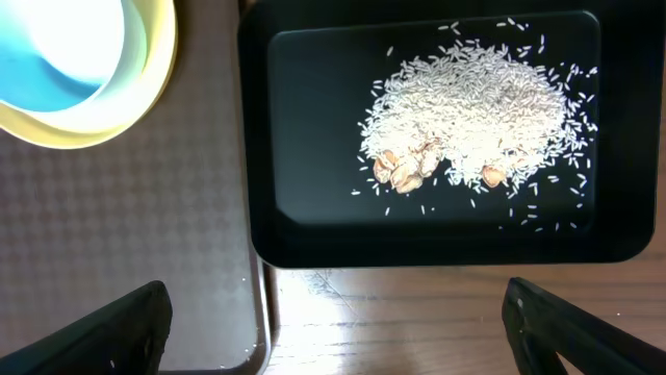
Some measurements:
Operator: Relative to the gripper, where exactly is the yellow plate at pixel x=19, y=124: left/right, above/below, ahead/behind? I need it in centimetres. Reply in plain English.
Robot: 25.2 cm to the left, 0.4 cm up and 19.2 cm forward from the fingertips.
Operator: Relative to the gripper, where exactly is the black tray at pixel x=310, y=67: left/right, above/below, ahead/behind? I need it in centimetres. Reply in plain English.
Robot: 1.6 cm to the left, 4.6 cm up and 20.5 cm forward from the fingertips.
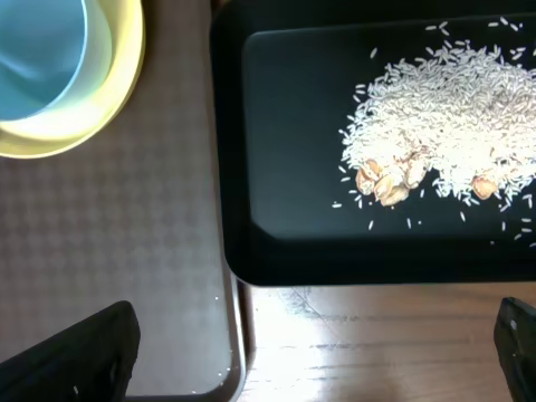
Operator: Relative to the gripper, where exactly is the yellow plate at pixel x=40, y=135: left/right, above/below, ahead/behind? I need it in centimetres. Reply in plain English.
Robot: 20.8 cm to the left, 0.1 cm up and 19.9 cm forward from the fingertips.
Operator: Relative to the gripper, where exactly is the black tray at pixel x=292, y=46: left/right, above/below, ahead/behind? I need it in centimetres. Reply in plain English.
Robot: 1.4 cm to the left, 6.3 cm up and 21.0 cm forward from the fingertips.
